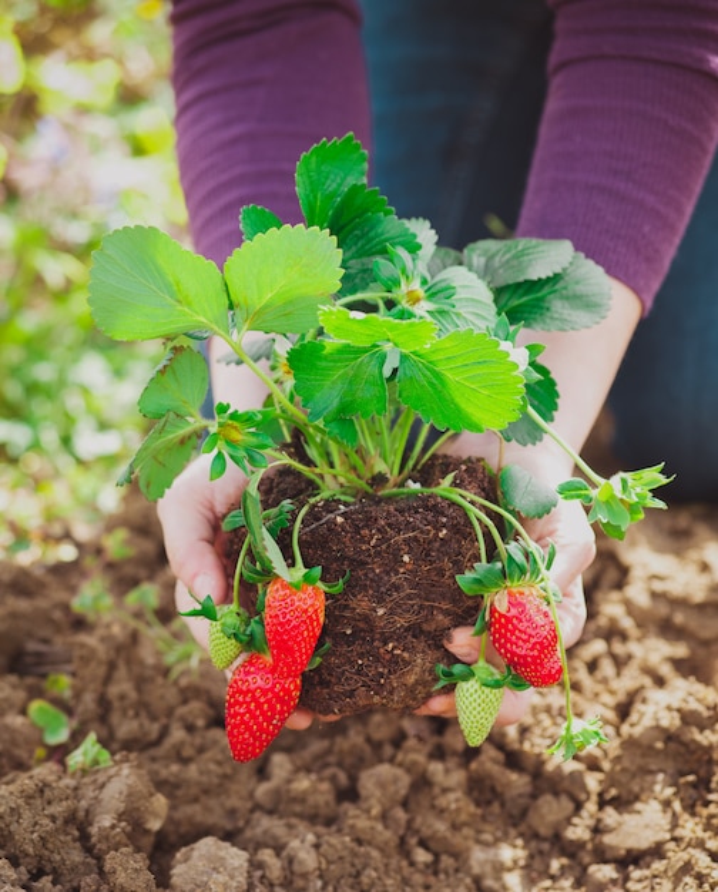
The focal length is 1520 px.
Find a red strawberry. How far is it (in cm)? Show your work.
Position in the image: (257, 707)
Endpoints: (241, 761), (269, 661)
Apparent span = √((269 - 241)² + (761 - 661)²) = 104 px
Real span ≈ 4.3 cm
Distance = focal length · real span / apparent span = 1520 · 4.3 / 104 = 62.8 cm
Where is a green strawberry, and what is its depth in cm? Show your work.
Position in the image: (477, 706)
Endpoints: (473, 745), (482, 663)
Apparent span = √((482 - 473)² + (745 - 663)²) = 82 px
Real span ≈ 3.5 cm
Distance = focal length · real span / apparent span = 1520 · 3.5 / 82 = 64.9 cm
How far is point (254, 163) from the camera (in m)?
0.811
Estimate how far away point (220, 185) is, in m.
0.814
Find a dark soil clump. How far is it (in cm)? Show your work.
Position in the image: (386, 587)
Endpoints: (355, 713), (432, 459)
Apparent span = √((432 - 355)² + (713 - 459)²) = 265 px
Real span ≈ 11.4 cm
Distance = focal length · real span / apparent span = 1520 · 11.4 / 265 = 65.4 cm
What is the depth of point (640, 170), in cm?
75.4
